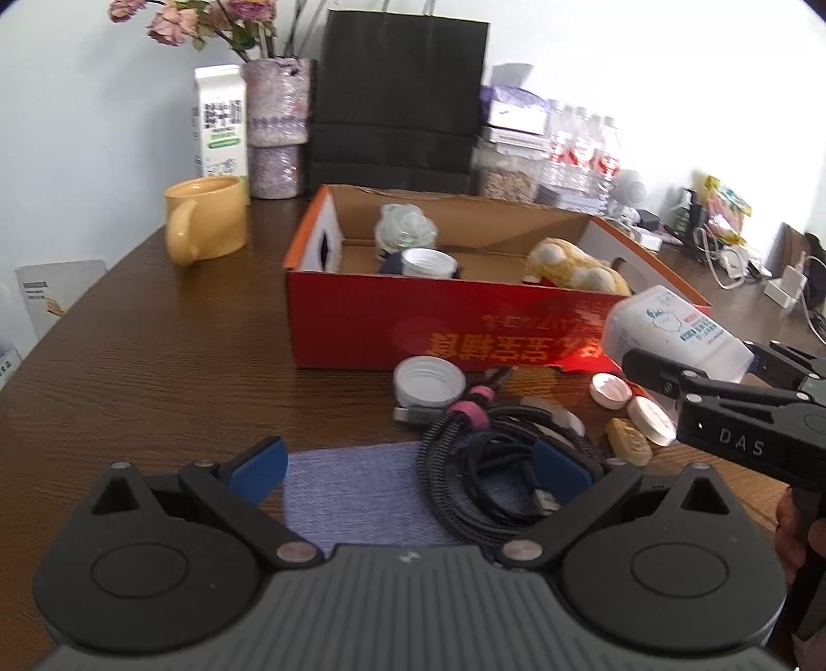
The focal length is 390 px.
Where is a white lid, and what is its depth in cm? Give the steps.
Position in the image: (426, 381)
Edge pixels: (394, 381), (465, 381)
Size in the image = 465 - 394 = 71 px
Physical size ≈ 4.3 cm
Depth = focal length * physical size / size in the image = 390 * 4.3 / 71 = 23.6 cm
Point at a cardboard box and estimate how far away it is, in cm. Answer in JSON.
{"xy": [351, 318], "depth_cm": 22.4}
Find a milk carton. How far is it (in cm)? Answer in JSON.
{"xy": [219, 115], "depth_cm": 43.7}
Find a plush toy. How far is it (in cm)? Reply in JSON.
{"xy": [557, 261], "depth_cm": 30.4}
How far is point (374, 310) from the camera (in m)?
0.22
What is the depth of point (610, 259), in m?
0.39
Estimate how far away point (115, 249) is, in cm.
69.1
